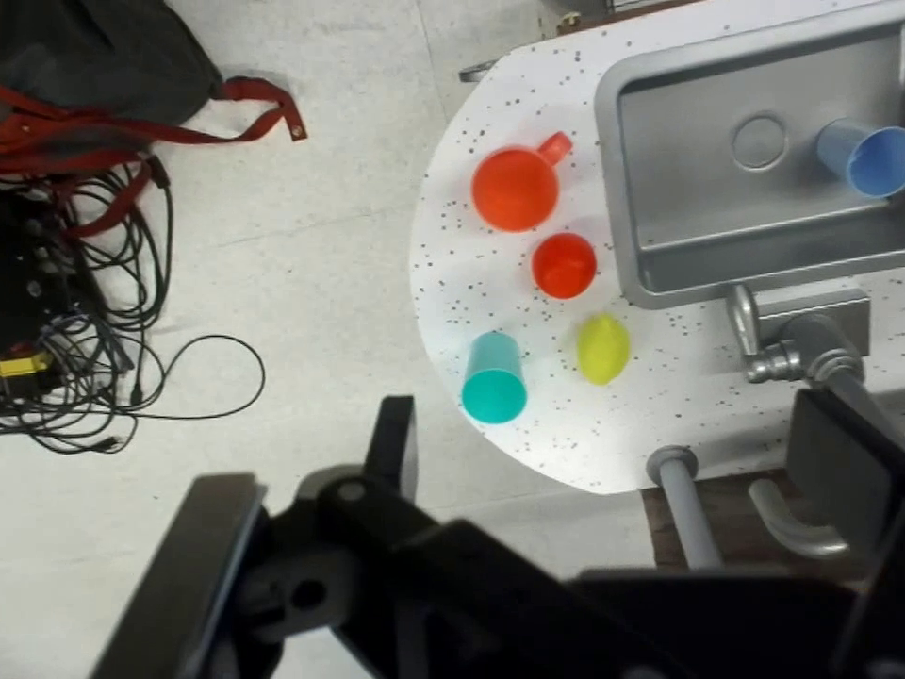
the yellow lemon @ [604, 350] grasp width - 4.0 centimetres
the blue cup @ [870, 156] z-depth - 47.0 centimetres
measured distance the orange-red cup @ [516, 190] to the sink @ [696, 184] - 17.1 centimetres
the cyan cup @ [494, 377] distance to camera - 48.8 centimetres
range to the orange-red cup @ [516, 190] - 45.5 centimetres
